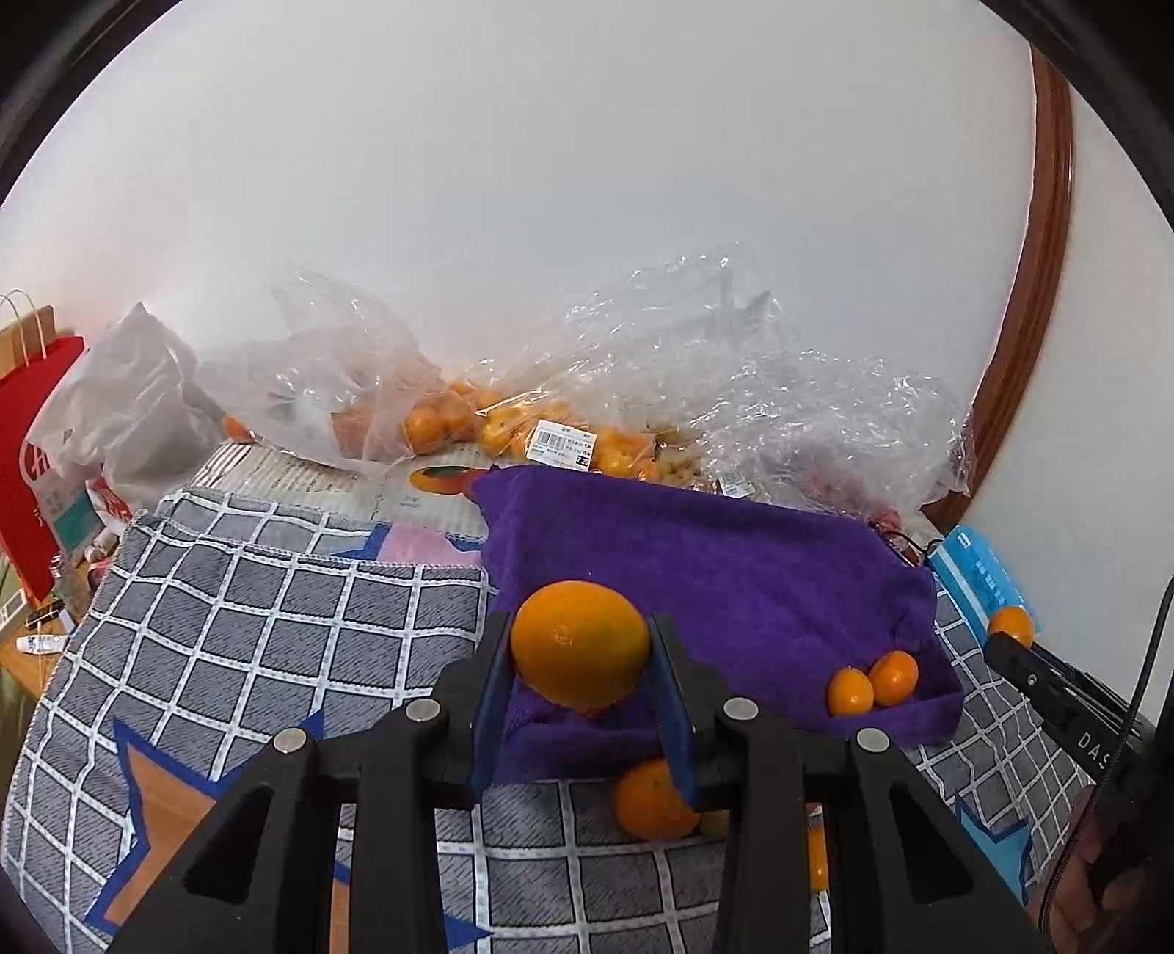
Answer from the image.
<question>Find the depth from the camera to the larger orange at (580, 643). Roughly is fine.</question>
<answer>~10 cm</answer>
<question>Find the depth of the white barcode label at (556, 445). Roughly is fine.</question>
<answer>~38 cm</answer>
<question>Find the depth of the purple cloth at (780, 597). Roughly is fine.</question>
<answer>~31 cm</answer>
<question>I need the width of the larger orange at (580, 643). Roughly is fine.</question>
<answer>~3 cm</answer>
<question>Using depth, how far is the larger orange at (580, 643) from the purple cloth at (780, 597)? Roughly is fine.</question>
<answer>~27 cm</answer>
